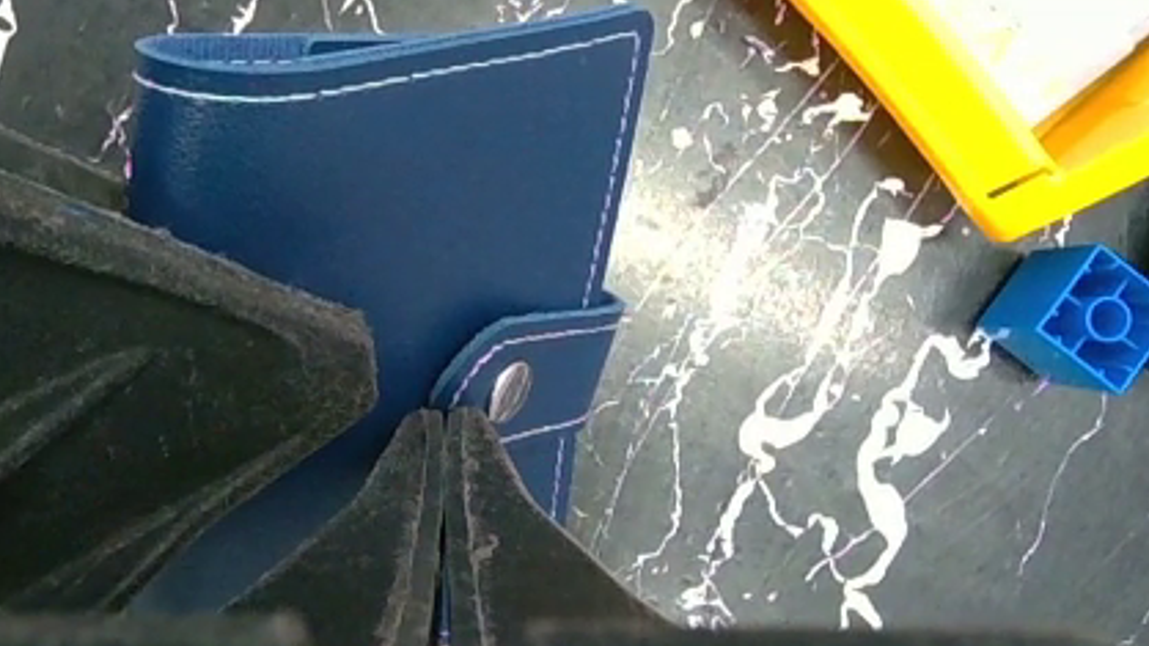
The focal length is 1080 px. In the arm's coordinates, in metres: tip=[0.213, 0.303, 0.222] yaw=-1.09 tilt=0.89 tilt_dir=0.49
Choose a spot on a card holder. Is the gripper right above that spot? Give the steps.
Card holder: pixel (430, 182)
Spot straight below the gripper: (460, 372)
Gap right in the image ~ -0.002 m
Gap up in the image ~ 0.034 m
Image right, in the arm's axes = (cos(yaw), sin(yaw)) = (cos(-1.09), sin(-1.09)) = (0.462, -0.887)
Image up, in the arm's axes = (-sin(yaw), cos(yaw)) = (0.887, 0.462)
Move = gap right * image right + gap up * image up = -0.002 * (0.462, -0.887) + 0.034 * (0.887, 0.462) = (0.029, 0.017) m
Target = tip + move = (0.213, 0.303) + (0.029, 0.017) = (0.242, 0.320) m
Distance to move = sqrt(0.029**2 + 0.017**2) = 0.034 m
Lined up (within 0.02 m)? 0.034 >= 0.02, so no
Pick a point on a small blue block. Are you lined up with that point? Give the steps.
Small blue block: pixel (1076, 314)
Spot straight below the gripper: (460, 372)
Gap right in the image ~ 0.183 m
Gap up in the image ~ 0.021 m
Image right, in the arm's axes = (cos(yaw), sin(yaw)) = (cos(-1.09), sin(-1.09)) = (0.462, -0.887)
Image up, in the arm's axes = (-sin(yaw), cos(yaw)) = (0.887, 0.462)
Move = gap right * image right + gap up * image up = 0.183 * (0.462, -0.887) + 0.021 * (0.887, 0.462) = (0.103, -0.153) m
Target = tip + move = (0.213, 0.303) + (0.103, -0.153) = (0.316, 0.150) m
Distance to move = sqrt(0.103**2 + (-0.153)**2) = 0.184 m
Lined up (within 0.02 m)? 0.184 >= 0.02, so no
